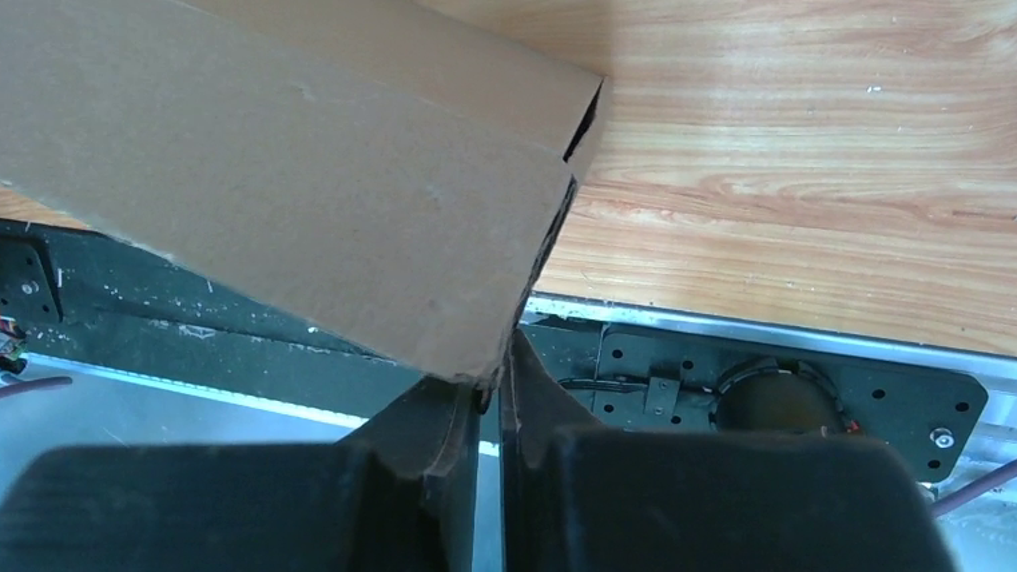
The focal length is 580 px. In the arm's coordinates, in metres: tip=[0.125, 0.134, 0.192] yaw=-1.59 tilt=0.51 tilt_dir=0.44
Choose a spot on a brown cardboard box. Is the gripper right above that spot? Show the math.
Brown cardboard box: pixel (333, 147)
Going straight down, the gripper lands at: (561, 172)
Offset right in the picture ≈ -0.022 m
Offset up in the picture ≈ 0.052 m
Picture right, in the arm's axes = (cos(yaw), sin(yaw)) = (cos(-1.59), sin(-1.59)) = (-0.019, -1.000)
Picture up, in the arm's axes = (-sin(yaw), cos(yaw)) = (1.000, -0.019)
Move = offset right · picture right + offset up · picture up = -0.022 · (-0.019, -1.000) + 0.052 · (1.000, -0.019) = (0.052, 0.021) m
Goal = tip + move = (0.125, 0.134) + (0.052, 0.021) = (0.177, 0.155) m
Length of the move = √(0.052² + 0.021²) = 0.056 m
Lined up (within 0.02 m)? 0.056 ≥ 0.02, so no
